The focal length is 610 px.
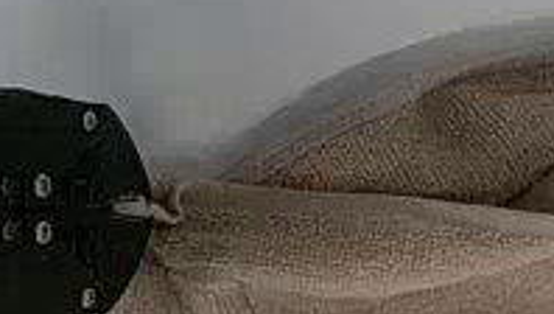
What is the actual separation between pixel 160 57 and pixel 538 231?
0.144 m

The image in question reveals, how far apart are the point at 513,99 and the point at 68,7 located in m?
0.155

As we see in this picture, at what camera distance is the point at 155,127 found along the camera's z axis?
0.224m

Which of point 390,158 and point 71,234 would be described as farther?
point 390,158

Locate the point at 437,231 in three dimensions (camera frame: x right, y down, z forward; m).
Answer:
(0.056, 0.026, 0.205)

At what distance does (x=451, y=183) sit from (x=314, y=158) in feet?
0.170

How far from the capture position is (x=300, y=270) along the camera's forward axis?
214 millimetres

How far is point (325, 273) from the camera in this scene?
21.4 cm

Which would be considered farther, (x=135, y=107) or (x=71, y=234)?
(x=135, y=107)

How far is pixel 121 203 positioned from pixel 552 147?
0.152m

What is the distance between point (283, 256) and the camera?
0.214 meters

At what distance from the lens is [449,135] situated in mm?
216

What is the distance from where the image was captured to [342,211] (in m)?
0.212

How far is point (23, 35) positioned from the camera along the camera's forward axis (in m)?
0.213

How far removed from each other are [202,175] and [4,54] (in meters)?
0.075

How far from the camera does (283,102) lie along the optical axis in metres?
0.223

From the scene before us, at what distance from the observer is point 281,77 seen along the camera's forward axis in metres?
0.220

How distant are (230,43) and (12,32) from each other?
70 millimetres

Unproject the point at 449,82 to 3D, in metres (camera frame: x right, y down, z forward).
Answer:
(0.063, -0.027, 0.218)

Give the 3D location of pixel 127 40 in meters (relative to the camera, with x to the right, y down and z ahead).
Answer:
(-0.049, -0.038, 0.214)
